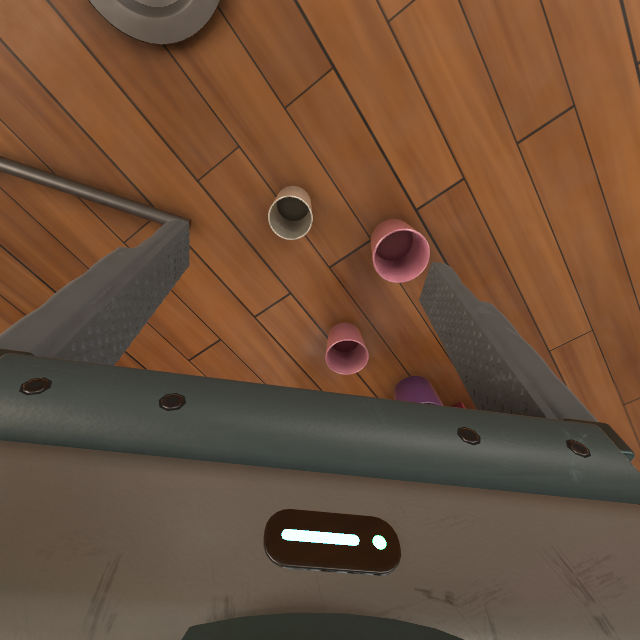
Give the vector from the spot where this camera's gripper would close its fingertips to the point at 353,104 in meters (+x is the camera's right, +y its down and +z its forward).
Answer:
(0.039, -0.185, 0.174)

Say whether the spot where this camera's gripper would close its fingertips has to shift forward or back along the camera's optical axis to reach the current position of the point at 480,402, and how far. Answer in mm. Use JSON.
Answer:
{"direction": "back", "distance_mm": 67}

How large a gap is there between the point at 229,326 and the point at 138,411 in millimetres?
448

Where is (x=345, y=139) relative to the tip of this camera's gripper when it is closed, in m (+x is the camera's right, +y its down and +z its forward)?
(0.032, -0.158, 0.190)

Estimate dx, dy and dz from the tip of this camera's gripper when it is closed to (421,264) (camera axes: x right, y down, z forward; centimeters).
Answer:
(11.5, -3.0, 20.6)

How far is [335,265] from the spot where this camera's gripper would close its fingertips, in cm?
26.3

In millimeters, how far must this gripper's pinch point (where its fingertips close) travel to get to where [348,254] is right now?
260

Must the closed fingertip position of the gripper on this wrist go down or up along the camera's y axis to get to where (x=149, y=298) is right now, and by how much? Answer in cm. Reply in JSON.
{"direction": "down", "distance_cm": 2.2}

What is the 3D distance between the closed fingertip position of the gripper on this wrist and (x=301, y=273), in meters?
0.266

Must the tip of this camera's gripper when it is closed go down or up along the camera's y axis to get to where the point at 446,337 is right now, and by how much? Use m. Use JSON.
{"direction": "down", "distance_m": 0.039}

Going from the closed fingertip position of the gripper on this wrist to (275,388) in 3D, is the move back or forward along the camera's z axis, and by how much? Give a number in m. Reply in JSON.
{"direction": "back", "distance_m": 0.127}

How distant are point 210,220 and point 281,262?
94 mm

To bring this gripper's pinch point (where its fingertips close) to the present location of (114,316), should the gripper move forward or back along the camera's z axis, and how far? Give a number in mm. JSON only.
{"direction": "back", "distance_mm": 85}

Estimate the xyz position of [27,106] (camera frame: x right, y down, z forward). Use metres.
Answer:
(-0.291, -0.212, 0.378)

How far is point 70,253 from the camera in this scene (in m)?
0.453

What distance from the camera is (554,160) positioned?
1.341 feet

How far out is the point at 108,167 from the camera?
16.00 inches

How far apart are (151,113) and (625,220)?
53.7 centimetres

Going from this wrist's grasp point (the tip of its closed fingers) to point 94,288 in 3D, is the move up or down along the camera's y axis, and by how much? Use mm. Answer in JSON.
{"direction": "down", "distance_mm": 21}

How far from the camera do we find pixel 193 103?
378 millimetres
